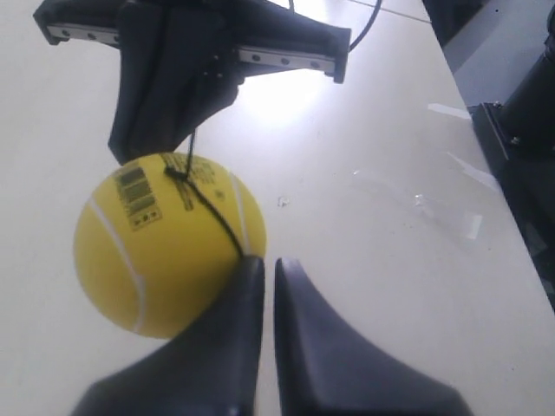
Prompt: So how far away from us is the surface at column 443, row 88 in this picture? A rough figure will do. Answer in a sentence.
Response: The surface at column 443, row 88 sits about 587 mm away.

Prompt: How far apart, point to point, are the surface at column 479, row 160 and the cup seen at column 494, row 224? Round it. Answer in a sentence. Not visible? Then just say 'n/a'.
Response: n/a

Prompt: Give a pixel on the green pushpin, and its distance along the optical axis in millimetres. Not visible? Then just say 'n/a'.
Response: n/a

